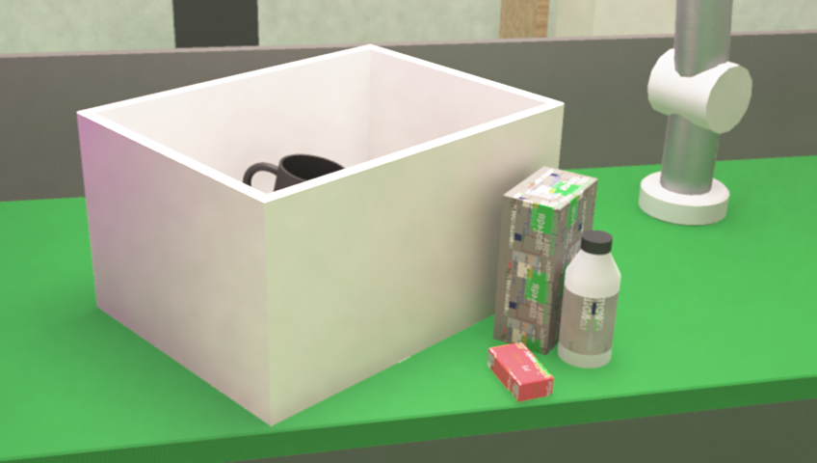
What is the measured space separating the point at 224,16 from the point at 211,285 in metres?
2.23

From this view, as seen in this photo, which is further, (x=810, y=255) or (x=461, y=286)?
(x=810, y=255)

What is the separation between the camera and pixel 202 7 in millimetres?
3056

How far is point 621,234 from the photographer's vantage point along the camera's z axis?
4.512 feet

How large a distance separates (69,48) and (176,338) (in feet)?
11.73

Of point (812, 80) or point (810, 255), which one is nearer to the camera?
point (810, 255)

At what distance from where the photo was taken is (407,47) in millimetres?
1591

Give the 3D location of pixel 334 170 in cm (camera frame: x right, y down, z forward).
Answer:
(-8.3, -6.9, 121.9)

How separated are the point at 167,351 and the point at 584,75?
861mm

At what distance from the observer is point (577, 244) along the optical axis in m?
1.10

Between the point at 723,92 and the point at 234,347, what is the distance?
27.80 inches

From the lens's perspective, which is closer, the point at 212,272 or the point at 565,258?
the point at 212,272

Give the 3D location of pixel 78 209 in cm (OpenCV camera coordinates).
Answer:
(-42.6, -2.8, 139.8)

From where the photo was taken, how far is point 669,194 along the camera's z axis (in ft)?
4.63

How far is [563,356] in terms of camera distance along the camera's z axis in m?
1.09

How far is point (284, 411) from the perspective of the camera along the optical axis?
98.5cm

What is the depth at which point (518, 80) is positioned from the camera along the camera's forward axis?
1.65 meters
